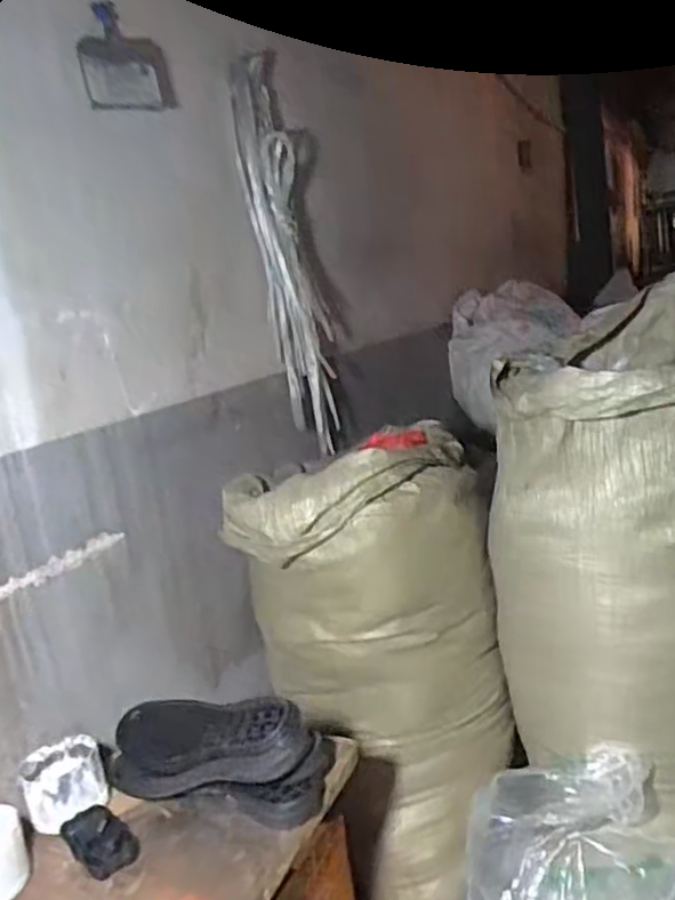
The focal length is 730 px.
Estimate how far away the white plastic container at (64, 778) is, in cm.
87.6
